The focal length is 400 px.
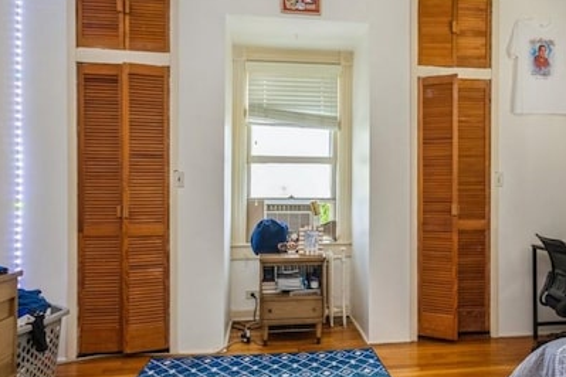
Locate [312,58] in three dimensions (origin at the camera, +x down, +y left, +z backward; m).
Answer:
(-1.29, -0.31, -4.06)

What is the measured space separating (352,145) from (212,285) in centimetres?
190

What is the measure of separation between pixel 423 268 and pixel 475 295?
536 millimetres

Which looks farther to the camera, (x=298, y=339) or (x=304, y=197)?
(x=304, y=197)

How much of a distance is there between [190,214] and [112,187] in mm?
611

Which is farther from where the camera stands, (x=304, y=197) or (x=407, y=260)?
(x=304, y=197)

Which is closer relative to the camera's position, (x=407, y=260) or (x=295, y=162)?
(x=407, y=260)

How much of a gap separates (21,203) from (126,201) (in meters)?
0.74

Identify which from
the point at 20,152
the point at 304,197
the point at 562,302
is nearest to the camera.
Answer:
the point at 562,302

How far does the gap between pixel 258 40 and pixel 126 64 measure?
124 cm

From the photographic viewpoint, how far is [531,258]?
3.35 metres

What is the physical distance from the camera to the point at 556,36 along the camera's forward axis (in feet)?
11.3

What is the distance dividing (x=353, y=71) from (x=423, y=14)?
84cm

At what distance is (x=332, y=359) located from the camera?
2.93 m

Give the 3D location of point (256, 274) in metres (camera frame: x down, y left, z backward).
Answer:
(0.84, 0.24, -3.93)

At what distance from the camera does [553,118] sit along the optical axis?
3.41 meters

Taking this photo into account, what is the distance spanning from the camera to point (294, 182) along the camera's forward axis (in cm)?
411

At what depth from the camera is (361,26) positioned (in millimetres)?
3386

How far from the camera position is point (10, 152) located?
3.12m

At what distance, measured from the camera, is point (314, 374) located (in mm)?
2678

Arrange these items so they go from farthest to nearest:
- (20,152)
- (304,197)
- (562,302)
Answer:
(304,197), (20,152), (562,302)

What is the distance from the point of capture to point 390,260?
10.9 feet

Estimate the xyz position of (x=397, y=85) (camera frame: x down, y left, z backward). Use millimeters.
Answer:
(-860, -977, -3346)
